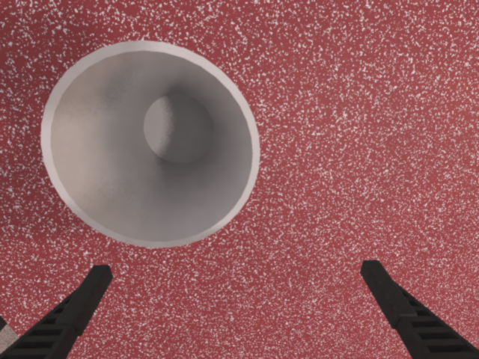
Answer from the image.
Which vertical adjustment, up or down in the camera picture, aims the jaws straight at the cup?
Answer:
Up.
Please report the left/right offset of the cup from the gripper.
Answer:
0.061 meters left.
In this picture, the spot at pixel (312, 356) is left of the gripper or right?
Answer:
Right.
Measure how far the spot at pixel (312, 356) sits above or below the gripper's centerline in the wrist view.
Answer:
0.222 meters down.
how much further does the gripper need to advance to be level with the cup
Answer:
0.094 meters.
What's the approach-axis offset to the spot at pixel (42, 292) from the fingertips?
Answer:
0.068 meters.
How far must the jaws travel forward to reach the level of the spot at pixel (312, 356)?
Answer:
0.079 meters.
